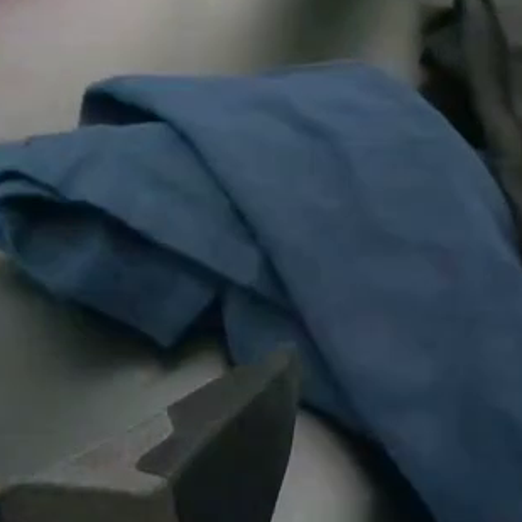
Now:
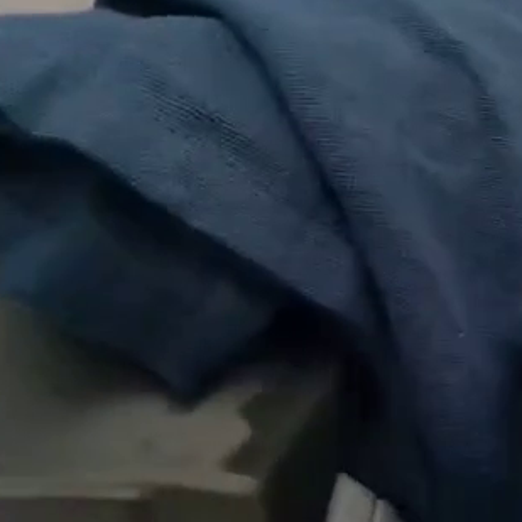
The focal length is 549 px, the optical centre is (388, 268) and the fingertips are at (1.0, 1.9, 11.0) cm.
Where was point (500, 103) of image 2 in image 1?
[347, 154]
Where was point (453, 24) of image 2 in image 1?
[315, 108]
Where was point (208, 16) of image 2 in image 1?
[158, 121]
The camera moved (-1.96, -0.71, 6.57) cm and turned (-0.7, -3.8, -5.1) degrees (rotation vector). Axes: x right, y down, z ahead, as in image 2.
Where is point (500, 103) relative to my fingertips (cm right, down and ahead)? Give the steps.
In image 1: (347, 154)
Lens distortion: small
With the camera's turn undone = (347, 154) rotated by (0.7, 3.8, 5.1) degrees = (394, 146)
Shift in x = 394 - 500 = -106 px
Pixels from centre = 394 - 388 = 6 px
Depth = (focal length * move right - pixels from centre * move ahead) / shift = (549 * (-1.96) - 6 * 6.57) / (-106) = (-1076.04 - 39.42) / (-106) = -1115.46 / (-106) = 10.5 cm
Right of the camera = (x - centre x) * depth / focal length = (500 - 388) * 10.5 / 549 = 2.1 cm
Down from the camera = (y - centre y) * depth / focal length = (103 - 268) * 10.5 / 549 = -3.2 cm
Offset = (right, down, depth) - fingertips = (2.1, -3.2, 10.5) - (1.0, 1.9, 11.0) = (1.1, -5.1, -0.5) cm
Is that point where the fingertips would close? no
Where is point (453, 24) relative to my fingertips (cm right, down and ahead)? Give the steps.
In image 1: (315, 108)
Lens distortion: small
With the camera's turn undone = (315, 108) rotated by (0.7, 3.8, 5.1) degrees = (366, 97)
Shift in x = 366 - 453 = -87 px
Pixels from centre = 366 - 388 = -22 px
Depth = (focal length * move right - pixels from centre * move ahead) / shift = (549 * (-1.96) - (-22) * 6.57) / (-87) = (-1076.04 - (-144.54)) / (-87) = -931.5 / (-87) = 10.7 cm
Right of the camera = (x - centre x) * depth / focal length = (453 - 388) * 10.7 / 549 = 1.3 cm
Down from the camera = (y - centre y) * depth / focal length = (24 - 268) * 10.7 / 549 = -4.8 cm
Offset = (right, down, depth) - fingertips = (1.3, -4.8, 10.7) - (1.0, 1.9, 11.0) = (0.3, -6.7, -0.3) cm
Is that point where the fingertips would close? no
